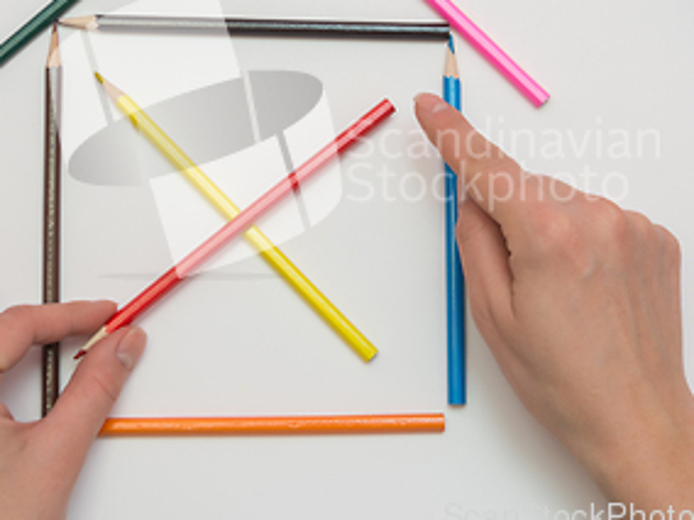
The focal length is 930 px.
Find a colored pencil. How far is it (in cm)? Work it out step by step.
Position in the image: (257, 25)
Edge pixels: (62, 20), (448, 30)
Size in the image = √((448 - 62)² + (30 - 20)²) = 386 px
Actual size ≈ 17.6 cm
Distance from the camera = focal length · actual size / size in the image = 930 · 17.6 / 386 = 42.4 cm
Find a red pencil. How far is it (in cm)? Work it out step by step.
Position in the image: (240, 223)
Edge pixels: (76, 355), (392, 103)
Size in the image = √((392 - 76)² + (355 - 103)²) = 404 px
Actual size ≈ 17.6 cm
Distance from the camera = focal length · actual size / size in the image = 930 · 17.6 / 404 = 40.5 cm
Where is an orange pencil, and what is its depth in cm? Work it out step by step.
Position in the image: (277, 426)
Edge pixels: (101, 428), (443, 423)
Size in the image = √((443 - 101)² + (428 - 423)²) = 342 px
Actual size ≈ 14.7 cm
Distance from the camera = focal length · actual size / size in the image = 930 · 14.7 / 342 = 40.0 cm
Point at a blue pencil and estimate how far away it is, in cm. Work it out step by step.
Position in the image: (455, 257)
Edge pixels: (450, 37), (455, 404)
Size in the image = √((455 - 450)² + (404 - 37)²) = 367 px
Actual size ≈ 16.0 cm
Distance from the camera = focal length · actual size / size in the image = 930 · 16.0 / 367 = 40.5 cm
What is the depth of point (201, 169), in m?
0.421
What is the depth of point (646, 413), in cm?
36.1
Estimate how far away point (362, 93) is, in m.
0.430
